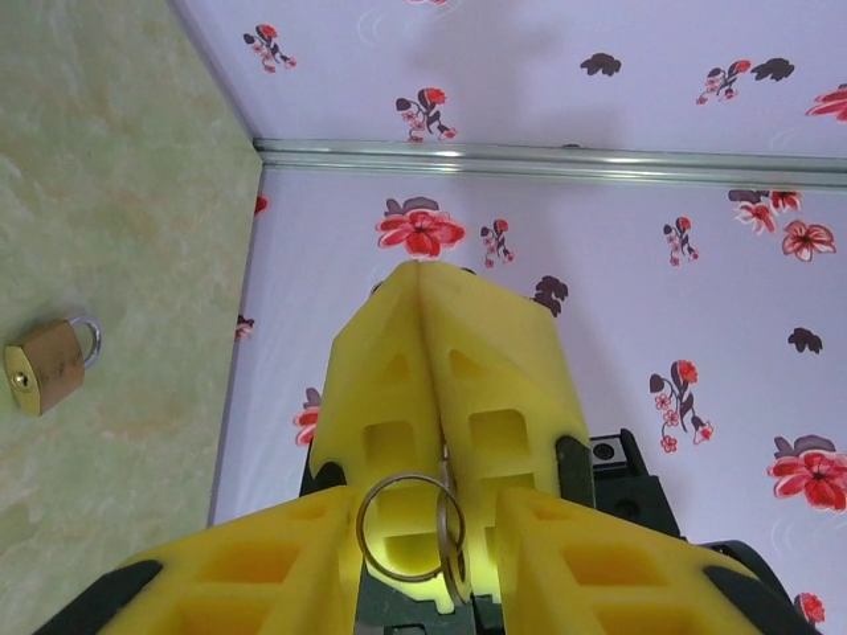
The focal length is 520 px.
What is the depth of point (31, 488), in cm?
32.5
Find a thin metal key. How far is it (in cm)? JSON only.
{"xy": [446, 474], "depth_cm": 9.2}
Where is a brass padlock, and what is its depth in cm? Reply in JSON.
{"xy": [46, 369], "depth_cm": 31.0}
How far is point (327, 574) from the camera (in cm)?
6.5
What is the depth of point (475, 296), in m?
0.095
